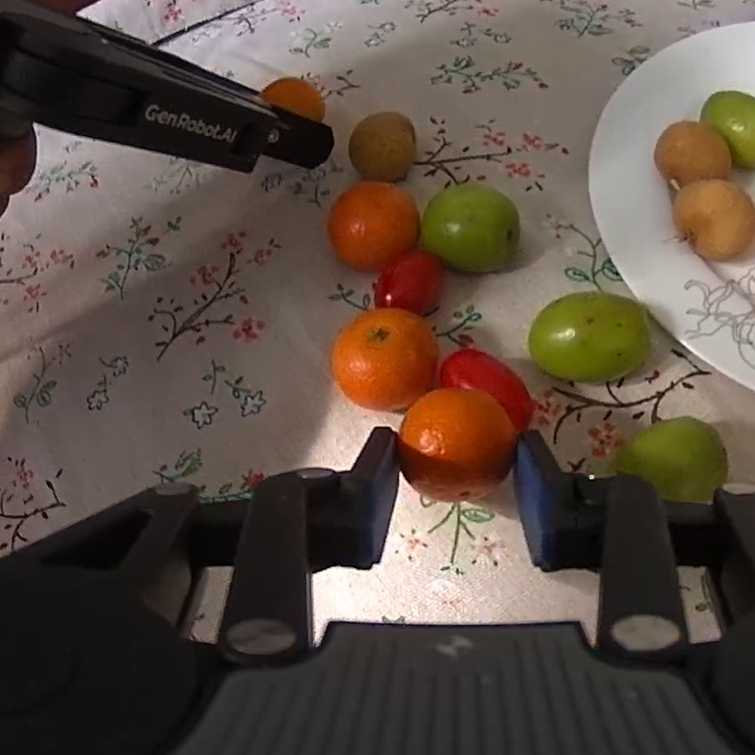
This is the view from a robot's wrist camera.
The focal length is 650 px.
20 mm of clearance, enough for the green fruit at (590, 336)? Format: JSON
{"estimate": false}
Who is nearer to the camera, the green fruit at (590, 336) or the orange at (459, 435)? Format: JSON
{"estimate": "orange"}
